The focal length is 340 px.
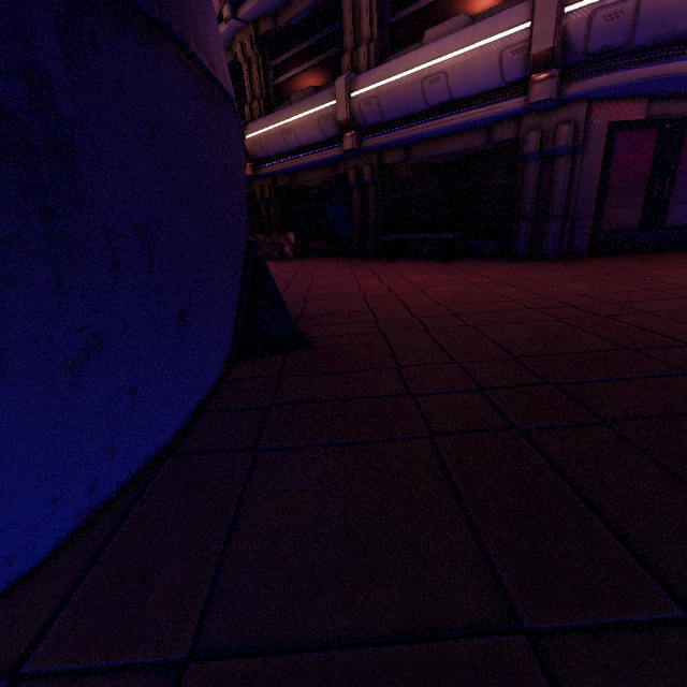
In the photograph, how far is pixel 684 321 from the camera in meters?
3.11

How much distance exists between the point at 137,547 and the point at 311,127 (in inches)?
448

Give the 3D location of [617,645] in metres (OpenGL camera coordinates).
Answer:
(0.69, -0.76, -0.86)

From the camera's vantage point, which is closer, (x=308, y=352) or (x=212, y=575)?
(x=212, y=575)

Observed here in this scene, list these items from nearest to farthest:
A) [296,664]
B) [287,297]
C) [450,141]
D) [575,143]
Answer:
1. [296,664]
2. [287,297]
3. [575,143]
4. [450,141]

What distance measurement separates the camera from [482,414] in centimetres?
189

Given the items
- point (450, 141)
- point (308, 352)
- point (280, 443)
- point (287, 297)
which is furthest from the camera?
point (450, 141)

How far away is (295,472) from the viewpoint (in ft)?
5.06

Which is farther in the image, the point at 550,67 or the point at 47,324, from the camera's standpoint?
the point at 550,67

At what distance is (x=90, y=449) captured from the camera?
3.91 feet

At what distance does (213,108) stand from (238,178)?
45cm

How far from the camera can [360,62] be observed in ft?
30.2

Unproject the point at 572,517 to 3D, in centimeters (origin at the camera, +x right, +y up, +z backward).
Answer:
(81, -62, -122)

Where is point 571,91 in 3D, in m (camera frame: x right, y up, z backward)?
(4.15, 4.58, -6.25)

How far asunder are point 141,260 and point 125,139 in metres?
0.37

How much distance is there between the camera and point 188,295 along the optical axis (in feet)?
4.94

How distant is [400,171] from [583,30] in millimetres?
4832

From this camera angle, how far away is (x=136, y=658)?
2.96 feet

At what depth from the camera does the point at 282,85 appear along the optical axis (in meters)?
12.0

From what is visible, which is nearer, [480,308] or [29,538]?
[29,538]

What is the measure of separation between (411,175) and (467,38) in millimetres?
3242

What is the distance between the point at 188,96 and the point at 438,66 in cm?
813

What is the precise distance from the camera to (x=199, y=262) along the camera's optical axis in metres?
1.53
